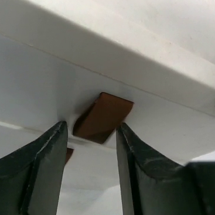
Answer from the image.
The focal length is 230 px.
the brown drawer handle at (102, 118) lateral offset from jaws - right: 0.3 inches
